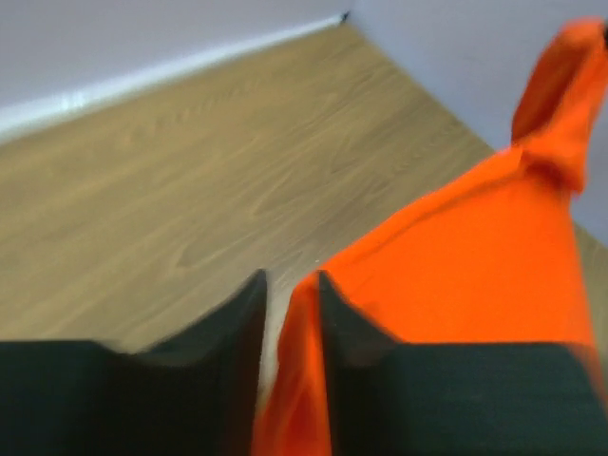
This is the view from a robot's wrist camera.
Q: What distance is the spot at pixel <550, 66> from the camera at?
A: 268 mm.
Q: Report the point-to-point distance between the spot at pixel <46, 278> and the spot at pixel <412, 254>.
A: 344 mm.
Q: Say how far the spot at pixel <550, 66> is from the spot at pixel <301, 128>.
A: 340 mm.
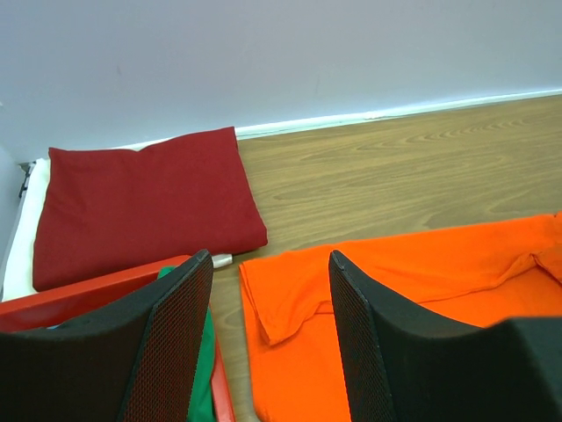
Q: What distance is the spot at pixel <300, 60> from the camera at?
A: 542 mm.
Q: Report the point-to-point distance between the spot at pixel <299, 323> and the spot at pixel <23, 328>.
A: 286 mm.
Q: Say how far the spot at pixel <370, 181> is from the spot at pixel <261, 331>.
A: 286 mm.
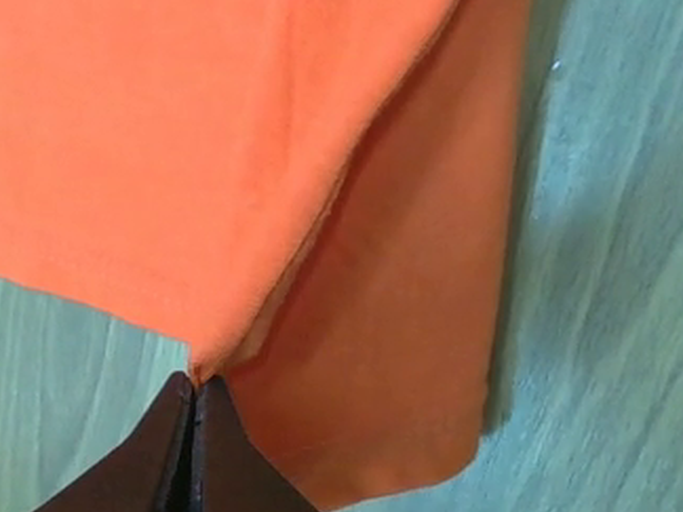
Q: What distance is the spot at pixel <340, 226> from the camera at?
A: 193 mm.
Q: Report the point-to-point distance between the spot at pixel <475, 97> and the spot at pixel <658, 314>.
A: 59 mm.
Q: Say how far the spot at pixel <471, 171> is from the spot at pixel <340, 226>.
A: 31 mm.
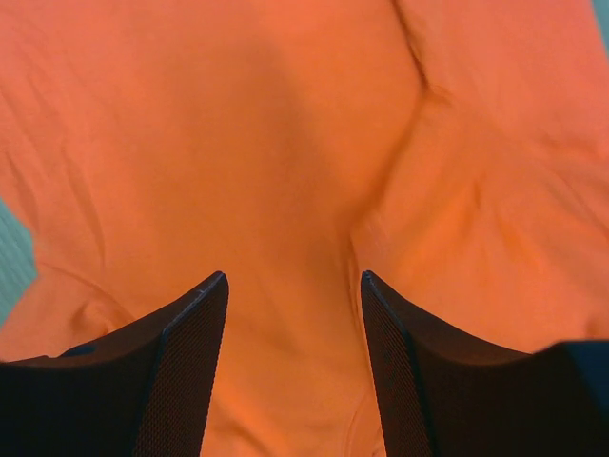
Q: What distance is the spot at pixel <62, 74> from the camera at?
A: 206 mm.
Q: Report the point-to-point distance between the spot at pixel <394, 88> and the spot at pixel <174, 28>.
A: 124 mm.
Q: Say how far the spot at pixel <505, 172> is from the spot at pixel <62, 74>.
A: 257 mm.
